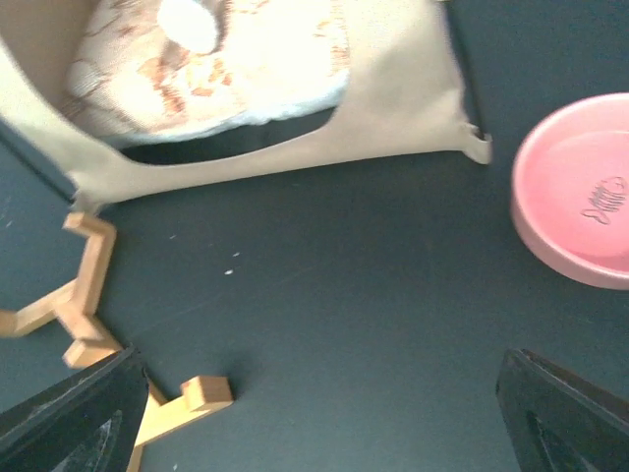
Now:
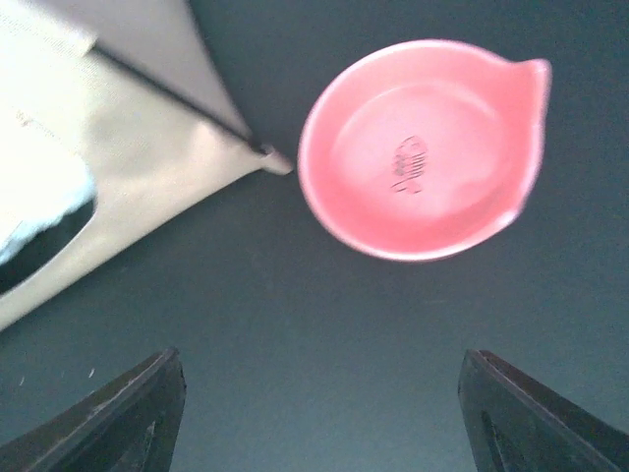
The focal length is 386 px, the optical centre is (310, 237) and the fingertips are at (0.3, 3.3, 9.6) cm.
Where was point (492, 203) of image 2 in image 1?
out of view
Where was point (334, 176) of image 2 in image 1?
[538, 182]
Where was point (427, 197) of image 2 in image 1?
[613, 231]
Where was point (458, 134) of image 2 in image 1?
out of view
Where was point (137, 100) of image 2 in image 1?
[430, 54]
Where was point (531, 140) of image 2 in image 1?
out of view
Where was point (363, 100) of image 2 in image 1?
[585, 130]
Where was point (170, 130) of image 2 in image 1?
[428, 86]
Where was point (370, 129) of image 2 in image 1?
[580, 157]
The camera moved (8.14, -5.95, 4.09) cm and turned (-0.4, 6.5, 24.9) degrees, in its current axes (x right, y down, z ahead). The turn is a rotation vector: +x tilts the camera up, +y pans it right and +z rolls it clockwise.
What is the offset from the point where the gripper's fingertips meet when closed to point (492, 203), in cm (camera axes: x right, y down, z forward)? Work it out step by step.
Match in image 1: out of view, so can't triangulate
Depth by eye ≈ 20.9 cm
Right of the camera ≈ 10.0 cm
Down from the camera ≈ -1.9 cm
Offset = (right, down, depth) - fingertips = (10.0, -1.9, 20.9) - (0.3, 3.3, 9.6) = (9.7, -5.2, 11.3) cm
Would closing now pinch that exact spot? no
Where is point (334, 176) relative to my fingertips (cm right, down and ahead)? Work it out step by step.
Match in image 1: (538, 182)
Lens distortion: small
With the camera's turn undone = (538, 182) rotated by (0.4, -6.5, -24.9) degrees = (442, 105)
Parallax in x = 442 - 334 = 108 px
Pixels from centre = 442 - 310 = 132 px
Depth = (focal length × move right - pixels from centre × move ahead) / parallax = (386 × 8.14 - 132 × 4.09) / 108 = (3142.04 - 539.88) / 108 = 2602.16 / 108 = 24.1 cm
Right of the camera = (x - centre x) × depth / focal length = (334 - 310) × 24.1 / 386 = 1.5 cm
Down from the camera = (y - centre y) × depth / focal length = (176 - 237) × 24.1 / 386 = -3.8 cm
Offset = (right, down, depth) - fingertips = (1.5, -3.8, 24.1) - (0.3, 3.3, 9.6) = (1.2, -7.1, 14.5) cm
Would closing now pinch that exact spot? no
